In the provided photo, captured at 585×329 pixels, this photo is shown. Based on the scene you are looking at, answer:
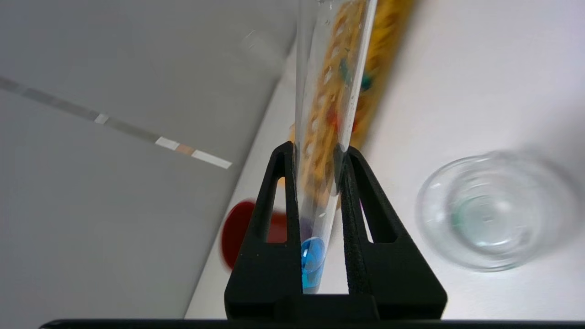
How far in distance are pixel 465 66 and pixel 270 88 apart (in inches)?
12.36

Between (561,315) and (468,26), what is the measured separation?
282mm

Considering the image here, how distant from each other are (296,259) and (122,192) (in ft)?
1.341

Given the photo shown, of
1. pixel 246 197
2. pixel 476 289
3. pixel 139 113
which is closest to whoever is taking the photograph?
pixel 476 289

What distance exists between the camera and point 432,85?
0.329m

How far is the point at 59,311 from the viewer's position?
391 millimetres

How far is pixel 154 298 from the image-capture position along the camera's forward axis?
47.5 centimetres

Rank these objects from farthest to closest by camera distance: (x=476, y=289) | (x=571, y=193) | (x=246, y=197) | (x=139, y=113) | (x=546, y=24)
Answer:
(x=246, y=197), (x=139, y=113), (x=546, y=24), (x=476, y=289), (x=571, y=193)

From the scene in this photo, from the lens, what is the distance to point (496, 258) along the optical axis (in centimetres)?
24.4

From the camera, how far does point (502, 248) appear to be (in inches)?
9.56

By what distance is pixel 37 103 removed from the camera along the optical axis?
335 mm

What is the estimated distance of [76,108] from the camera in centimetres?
35.8

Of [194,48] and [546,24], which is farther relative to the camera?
[194,48]

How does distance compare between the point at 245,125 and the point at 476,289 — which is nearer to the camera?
the point at 476,289

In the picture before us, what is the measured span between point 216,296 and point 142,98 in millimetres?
321

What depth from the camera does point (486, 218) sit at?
25.6cm

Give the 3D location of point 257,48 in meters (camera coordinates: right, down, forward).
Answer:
(-0.055, -0.192, 0.495)

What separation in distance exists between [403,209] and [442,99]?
0.127 metres

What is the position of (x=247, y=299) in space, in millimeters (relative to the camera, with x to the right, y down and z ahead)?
(-10, 32, 67)

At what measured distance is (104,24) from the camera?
0.358 metres

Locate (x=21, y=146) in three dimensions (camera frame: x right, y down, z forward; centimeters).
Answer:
(-30.7, -1.8, 33.5)
